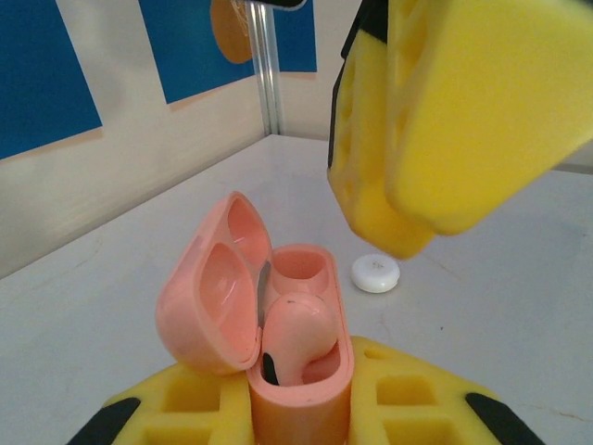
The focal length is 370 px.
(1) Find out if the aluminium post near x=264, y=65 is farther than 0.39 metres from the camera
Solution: Yes
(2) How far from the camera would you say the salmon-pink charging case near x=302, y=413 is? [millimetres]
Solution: 63 millimetres
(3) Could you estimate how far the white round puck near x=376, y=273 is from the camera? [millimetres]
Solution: 369 millimetres
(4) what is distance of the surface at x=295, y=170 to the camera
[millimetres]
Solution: 657 millimetres
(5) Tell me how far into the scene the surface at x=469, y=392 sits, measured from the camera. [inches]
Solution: 2.5 inches
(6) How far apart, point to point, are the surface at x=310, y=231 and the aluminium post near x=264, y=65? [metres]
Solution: 0.492 metres
